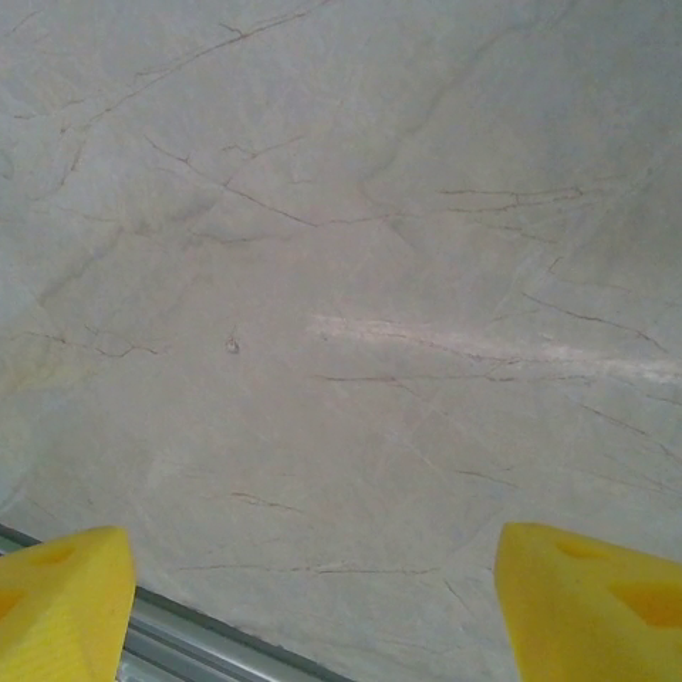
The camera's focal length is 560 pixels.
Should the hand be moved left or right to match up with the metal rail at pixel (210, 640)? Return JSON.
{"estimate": "left"}
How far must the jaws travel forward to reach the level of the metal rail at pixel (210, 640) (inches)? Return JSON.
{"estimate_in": 4.9}
